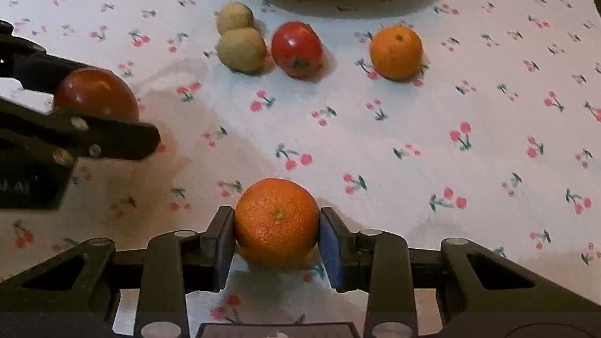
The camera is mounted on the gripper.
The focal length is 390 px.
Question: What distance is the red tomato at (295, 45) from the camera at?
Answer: 21.6 centimetres.

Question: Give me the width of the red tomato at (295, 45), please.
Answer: 2.9 centimetres.

